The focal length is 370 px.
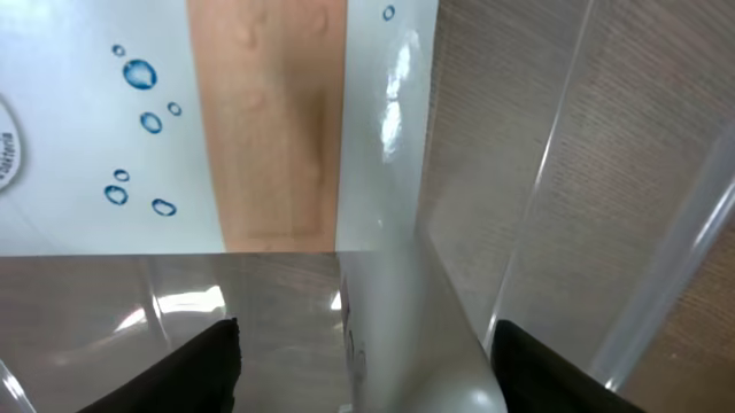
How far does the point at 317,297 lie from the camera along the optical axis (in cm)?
17.7

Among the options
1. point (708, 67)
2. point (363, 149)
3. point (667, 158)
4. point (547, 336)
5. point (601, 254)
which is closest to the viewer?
point (363, 149)

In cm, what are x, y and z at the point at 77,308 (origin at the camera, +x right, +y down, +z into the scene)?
(-12.5, 4.3, 15.8)

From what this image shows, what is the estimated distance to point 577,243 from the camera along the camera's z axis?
0.619 ft

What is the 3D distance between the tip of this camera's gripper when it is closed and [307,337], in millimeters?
105

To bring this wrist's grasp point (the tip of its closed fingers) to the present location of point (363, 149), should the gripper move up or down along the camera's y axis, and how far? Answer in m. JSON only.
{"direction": "up", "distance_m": 0.043}

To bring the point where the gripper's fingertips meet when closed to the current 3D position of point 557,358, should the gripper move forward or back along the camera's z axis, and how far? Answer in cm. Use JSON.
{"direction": "back", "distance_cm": 2.3}

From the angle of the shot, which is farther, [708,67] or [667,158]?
[667,158]

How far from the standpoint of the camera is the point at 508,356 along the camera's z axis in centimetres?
8.5

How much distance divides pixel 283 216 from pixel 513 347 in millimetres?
59

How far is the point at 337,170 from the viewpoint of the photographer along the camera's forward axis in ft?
0.195

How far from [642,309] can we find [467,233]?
0.468 feet

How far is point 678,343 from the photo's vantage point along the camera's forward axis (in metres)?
0.253

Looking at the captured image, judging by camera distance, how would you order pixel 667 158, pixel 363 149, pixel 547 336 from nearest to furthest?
pixel 363 149 < pixel 667 158 < pixel 547 336

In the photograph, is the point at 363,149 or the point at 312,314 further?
the point at 312,314

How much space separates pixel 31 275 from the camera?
14.7cm

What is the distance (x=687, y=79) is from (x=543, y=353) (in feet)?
0.490

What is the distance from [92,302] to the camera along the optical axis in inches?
6.23

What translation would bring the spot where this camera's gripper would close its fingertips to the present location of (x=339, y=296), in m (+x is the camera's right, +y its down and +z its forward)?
(-0.013, 0.009, 0.085)

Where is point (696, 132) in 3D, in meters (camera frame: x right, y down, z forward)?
(0.148, -0.034, 0.166)

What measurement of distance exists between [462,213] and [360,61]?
125mm

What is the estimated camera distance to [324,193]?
6.1 centimetres

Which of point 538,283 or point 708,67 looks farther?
point 538,283

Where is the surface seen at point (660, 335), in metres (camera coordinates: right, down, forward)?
(0.194, 0.085, 0.245)

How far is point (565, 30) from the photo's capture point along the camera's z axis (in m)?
0.134

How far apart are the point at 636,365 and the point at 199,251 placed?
31.0 centimetres

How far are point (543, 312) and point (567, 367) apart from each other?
0.161 meters
